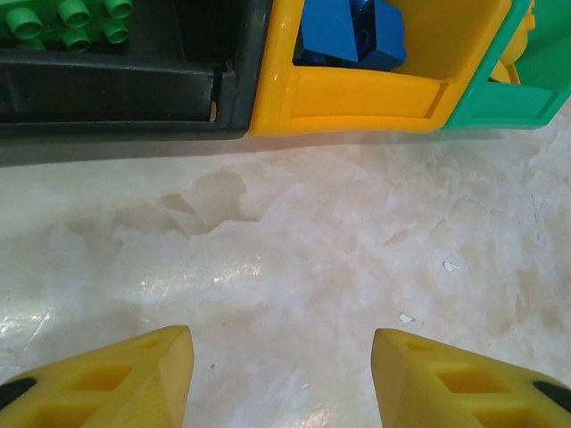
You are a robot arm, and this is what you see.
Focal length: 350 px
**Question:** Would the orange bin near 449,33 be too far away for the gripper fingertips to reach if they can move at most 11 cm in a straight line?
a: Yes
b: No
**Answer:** a: Yes

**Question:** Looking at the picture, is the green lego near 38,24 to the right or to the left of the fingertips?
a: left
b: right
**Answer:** a: left

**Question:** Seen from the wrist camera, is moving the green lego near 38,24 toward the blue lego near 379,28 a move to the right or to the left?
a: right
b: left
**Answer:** a: right

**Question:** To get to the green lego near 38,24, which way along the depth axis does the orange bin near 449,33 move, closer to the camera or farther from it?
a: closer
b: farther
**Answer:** a: closer

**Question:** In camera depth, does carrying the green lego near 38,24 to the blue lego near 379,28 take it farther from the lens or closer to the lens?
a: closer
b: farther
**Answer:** b: farther

